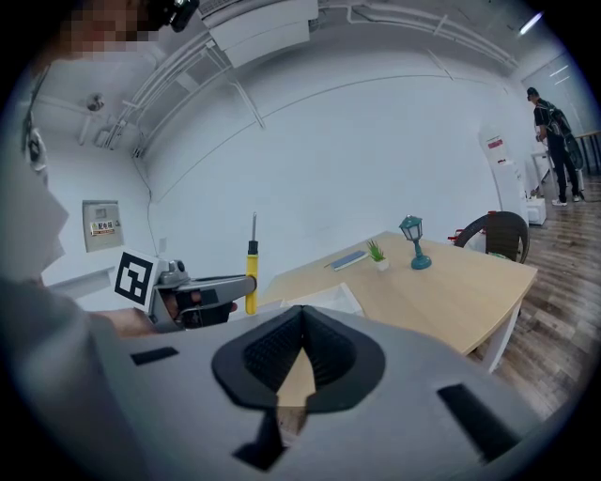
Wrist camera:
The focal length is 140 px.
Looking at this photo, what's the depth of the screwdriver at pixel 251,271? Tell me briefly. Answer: Approximately 20.8 centimeters.
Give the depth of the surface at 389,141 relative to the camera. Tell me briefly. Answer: Maybe 97.3 centimeters.
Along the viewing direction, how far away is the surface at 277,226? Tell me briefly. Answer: Roughly 116.3 centimeters.
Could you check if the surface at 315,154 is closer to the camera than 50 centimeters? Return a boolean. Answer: false
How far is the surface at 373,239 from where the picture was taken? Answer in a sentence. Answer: The camera is 100.3 centimeters from the surface at 373,239.
